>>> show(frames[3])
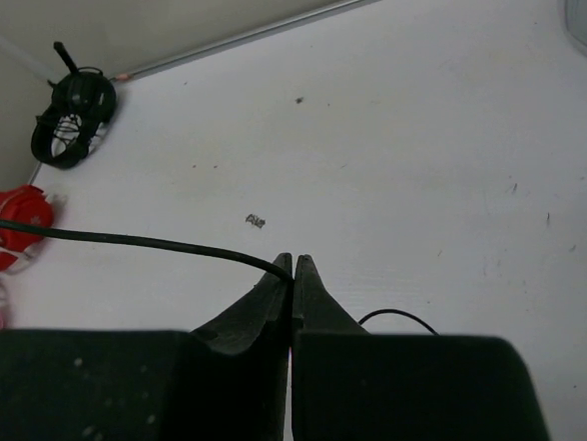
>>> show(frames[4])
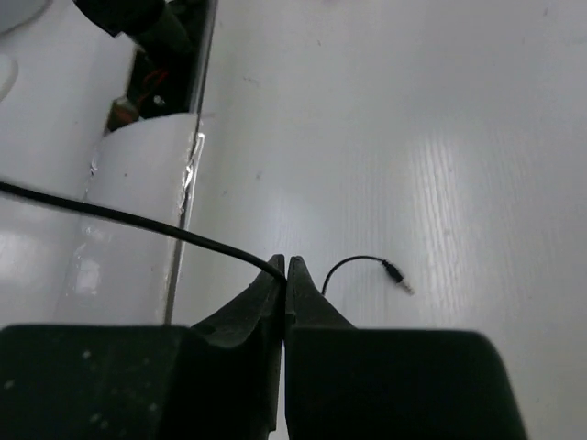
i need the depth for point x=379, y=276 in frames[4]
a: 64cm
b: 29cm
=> b
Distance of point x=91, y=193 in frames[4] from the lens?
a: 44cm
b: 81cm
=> a
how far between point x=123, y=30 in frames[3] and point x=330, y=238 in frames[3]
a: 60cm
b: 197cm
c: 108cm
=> a
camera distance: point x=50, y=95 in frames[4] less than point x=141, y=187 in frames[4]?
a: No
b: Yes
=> a
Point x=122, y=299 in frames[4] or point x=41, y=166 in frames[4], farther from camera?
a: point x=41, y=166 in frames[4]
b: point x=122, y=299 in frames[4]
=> a
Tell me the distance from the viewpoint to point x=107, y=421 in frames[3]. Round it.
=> 3cm
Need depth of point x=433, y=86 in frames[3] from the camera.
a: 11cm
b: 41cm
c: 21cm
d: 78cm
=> b
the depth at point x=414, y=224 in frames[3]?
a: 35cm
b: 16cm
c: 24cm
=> a
